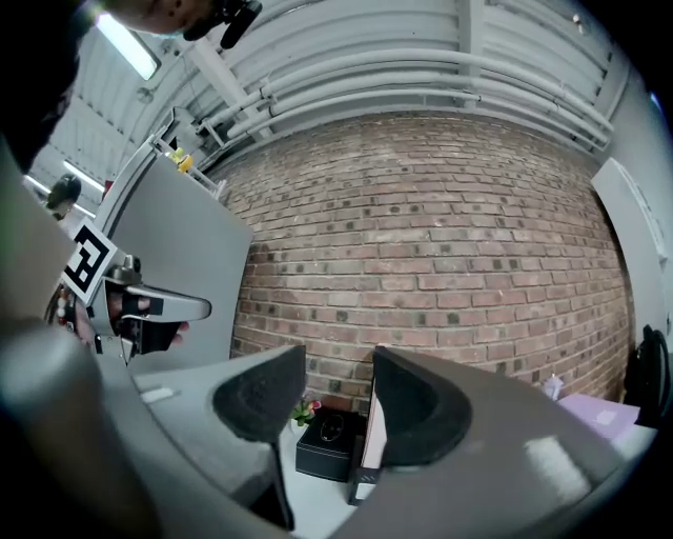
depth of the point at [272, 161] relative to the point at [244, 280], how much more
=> approx. 31.2 cm
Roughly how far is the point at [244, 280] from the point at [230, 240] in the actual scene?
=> approx. 22.6 cm
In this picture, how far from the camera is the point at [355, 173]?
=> approx. 73.1 cm
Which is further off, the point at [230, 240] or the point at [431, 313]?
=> the point at [230, 240]
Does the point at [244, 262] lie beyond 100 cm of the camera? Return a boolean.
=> false
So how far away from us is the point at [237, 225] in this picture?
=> approx. 58.8 cm
